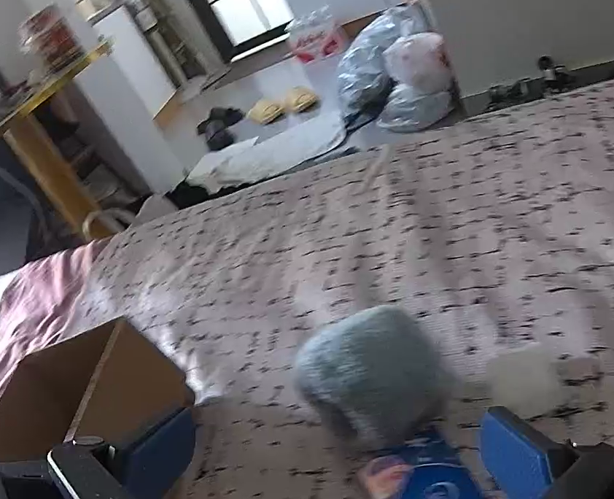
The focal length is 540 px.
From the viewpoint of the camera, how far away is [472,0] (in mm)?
1263

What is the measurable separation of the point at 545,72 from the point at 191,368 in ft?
4.042

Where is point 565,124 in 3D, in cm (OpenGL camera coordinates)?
(23.6, 11.8, -45.2)

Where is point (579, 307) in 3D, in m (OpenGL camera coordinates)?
(0.173, -0.035, -0.314)

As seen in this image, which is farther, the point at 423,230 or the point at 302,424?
the point at 423,230

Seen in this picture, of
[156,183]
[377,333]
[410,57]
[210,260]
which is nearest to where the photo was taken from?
[377,333]

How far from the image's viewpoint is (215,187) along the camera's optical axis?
5.963 ft

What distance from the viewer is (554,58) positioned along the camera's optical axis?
1.303m

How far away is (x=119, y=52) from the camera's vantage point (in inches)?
105.23

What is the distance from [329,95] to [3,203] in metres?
1.244

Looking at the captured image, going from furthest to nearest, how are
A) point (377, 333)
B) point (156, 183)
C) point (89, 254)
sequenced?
point (156, 183) → point (89, 254) → point (377, 333)

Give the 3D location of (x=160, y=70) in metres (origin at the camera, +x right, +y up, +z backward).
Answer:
(-0.854, 1.039, -2.959)

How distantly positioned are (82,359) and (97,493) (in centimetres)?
37.1

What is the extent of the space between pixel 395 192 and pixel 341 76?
4.221ft

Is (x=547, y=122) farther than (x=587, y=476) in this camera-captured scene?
Yes

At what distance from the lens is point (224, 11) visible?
3087 millimetres

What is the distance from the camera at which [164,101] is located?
2956 millimetres

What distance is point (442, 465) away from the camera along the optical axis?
0.255m

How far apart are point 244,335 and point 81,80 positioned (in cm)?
151.7

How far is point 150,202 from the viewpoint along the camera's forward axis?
1317 mm

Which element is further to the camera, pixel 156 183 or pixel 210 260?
pixel 156 183

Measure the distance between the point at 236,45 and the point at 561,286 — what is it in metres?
3.225

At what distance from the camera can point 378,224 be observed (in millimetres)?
492
